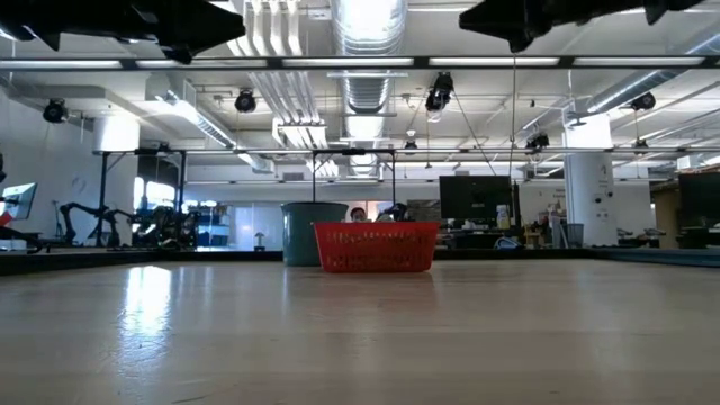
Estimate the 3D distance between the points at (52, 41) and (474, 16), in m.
0.475
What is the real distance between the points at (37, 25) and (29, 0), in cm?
4.1
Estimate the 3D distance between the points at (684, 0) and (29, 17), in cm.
71.7
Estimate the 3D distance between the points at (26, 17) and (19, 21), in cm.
0.8
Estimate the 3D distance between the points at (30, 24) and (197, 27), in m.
0.166
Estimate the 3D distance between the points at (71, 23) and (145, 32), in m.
0.077
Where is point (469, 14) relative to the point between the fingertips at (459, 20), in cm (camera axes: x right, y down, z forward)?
0.8, -0.1, -1.4
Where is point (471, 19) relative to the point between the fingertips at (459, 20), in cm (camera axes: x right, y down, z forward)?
1.1, 0.6, -1.4
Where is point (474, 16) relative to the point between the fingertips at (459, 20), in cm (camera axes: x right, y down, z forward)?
1.3, 0.3, -1.6
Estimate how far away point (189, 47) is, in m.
0.463
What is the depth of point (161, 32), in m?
0.452
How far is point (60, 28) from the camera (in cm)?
40.8
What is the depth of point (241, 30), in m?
0.468
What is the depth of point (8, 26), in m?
0.402
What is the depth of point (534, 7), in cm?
39.0
